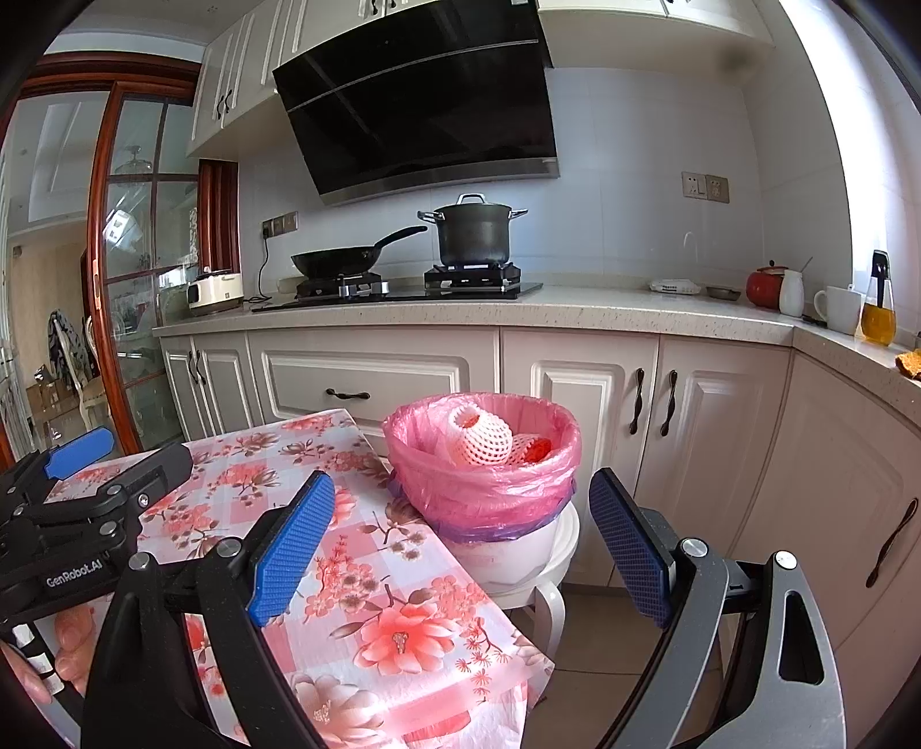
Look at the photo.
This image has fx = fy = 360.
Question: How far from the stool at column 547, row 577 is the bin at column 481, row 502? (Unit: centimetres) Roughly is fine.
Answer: 23cm.

